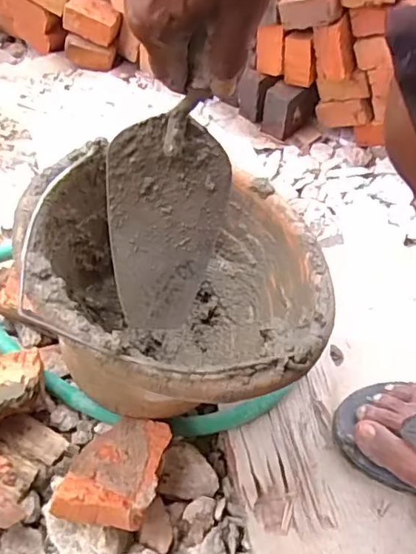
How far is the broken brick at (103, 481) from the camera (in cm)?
46.8
